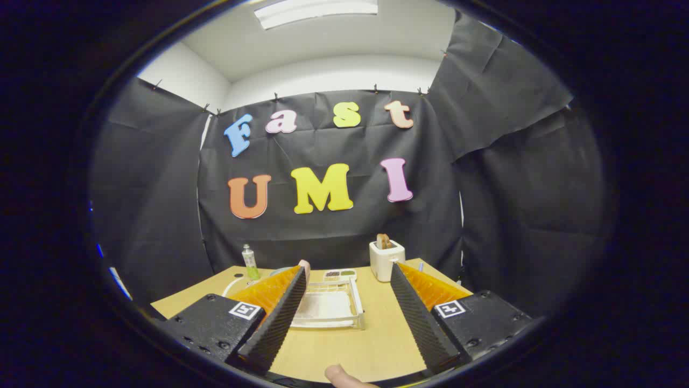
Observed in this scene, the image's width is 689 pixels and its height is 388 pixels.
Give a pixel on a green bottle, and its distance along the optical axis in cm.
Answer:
(250, 262), 68.4 cm

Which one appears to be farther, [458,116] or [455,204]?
[455,204]

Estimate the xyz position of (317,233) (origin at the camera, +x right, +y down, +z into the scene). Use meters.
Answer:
(-0.181, 0.231, 0.968)

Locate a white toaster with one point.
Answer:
[386,260]

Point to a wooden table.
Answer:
[344,350]

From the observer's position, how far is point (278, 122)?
104.3 cm

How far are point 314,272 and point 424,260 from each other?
685 mm

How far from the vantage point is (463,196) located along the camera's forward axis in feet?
3.121

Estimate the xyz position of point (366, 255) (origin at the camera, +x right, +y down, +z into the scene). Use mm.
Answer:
(99, 382, 959)

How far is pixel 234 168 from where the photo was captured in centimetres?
97.1

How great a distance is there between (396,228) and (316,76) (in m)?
1.604

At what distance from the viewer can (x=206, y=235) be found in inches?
33.67

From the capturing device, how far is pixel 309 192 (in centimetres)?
100.6

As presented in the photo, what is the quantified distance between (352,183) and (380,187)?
0.170 metres

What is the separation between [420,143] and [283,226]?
1.081 metres

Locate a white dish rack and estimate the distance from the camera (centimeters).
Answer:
[328,307], 46.1 centimeters

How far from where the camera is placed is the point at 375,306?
0.455m

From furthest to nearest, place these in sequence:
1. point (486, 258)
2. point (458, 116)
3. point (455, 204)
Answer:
1. point (455, 204)
2. point (458, 116)
3. point (486, 258)

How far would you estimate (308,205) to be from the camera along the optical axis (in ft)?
3.266

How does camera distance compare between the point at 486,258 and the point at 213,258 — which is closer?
the point at 486,258

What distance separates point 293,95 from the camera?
1081mm

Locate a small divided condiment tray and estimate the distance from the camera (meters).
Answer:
(340, 274), 0.752 meters
